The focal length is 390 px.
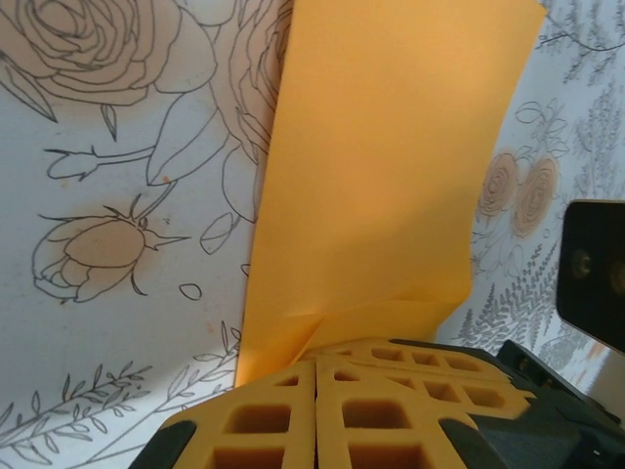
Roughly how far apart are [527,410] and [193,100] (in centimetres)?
10.7

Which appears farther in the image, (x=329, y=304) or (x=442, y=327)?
(x=442, y=327)

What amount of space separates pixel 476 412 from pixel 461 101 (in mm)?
89

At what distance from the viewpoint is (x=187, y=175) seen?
0.077 metres

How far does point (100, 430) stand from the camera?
3.32 inches

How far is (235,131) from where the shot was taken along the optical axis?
0.080 meters

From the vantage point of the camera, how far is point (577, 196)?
0.217 meters

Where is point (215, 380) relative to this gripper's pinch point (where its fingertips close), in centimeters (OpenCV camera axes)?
(-2.6, 0.3, 0.6)

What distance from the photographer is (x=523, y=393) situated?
4.15 inches

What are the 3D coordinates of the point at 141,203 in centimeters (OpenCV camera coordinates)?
(-3.2, -0.6, 7.3)

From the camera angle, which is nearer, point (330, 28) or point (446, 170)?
point (330, 28)

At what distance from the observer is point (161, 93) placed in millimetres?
69

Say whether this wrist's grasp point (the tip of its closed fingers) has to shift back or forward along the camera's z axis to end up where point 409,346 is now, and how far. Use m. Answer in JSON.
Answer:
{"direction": "forward", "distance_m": 0.037}

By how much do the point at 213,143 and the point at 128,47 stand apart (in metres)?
0.022

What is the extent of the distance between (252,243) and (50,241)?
0.134 feet

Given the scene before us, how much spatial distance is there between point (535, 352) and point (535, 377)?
6.56 inches

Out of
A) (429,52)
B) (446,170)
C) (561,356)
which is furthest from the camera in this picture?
(561,356)

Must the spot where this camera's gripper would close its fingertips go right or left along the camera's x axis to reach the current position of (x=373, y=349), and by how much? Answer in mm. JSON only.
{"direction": "right", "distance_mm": 19}

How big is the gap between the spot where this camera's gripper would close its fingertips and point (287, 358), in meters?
0.020

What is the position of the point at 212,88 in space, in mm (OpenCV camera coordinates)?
(-18, -28, 74)

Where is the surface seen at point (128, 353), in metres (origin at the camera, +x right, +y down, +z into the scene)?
(-0.039, 0.026, 0.082)

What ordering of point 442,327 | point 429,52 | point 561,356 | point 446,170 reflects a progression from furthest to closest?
1. point 561,356
2. point 442,327
3. point 446,170
4. point 429,52

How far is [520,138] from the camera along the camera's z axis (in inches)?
6.03

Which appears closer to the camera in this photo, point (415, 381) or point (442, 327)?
point (415, 381)

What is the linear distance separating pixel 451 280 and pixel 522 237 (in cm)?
6.2

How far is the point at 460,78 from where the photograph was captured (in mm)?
116

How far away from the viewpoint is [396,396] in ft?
0.233
